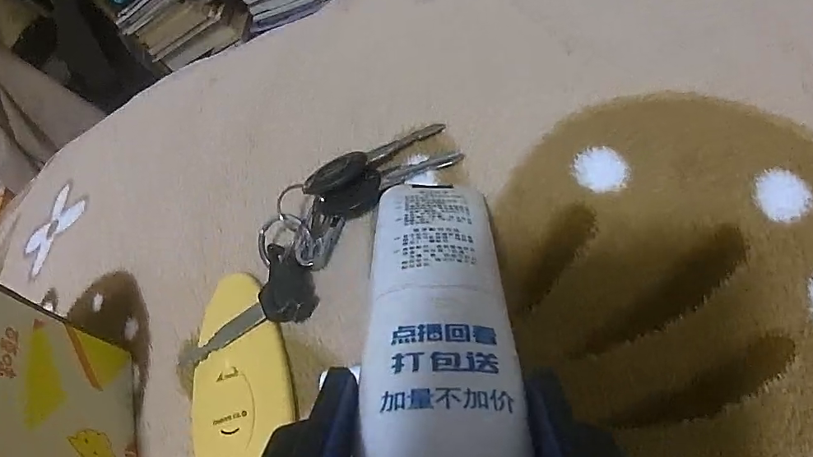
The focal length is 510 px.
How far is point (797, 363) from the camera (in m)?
0.130
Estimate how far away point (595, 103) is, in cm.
20.3
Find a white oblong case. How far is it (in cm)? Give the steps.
Position in the image: (439, 357)
Opposite edges: (357, 375), (520, 368)
Size in the image = √((520 − 357)² + (375 − 368)²) = 163 px
Actual size ≈ 3.6 cm
Distance from the camera = focal length × actual size / size in the image = 510 × 3.6 / 163 = 11.3 cm
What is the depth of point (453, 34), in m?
0.261
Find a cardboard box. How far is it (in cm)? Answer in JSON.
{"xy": [31, 448], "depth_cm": 14.7}
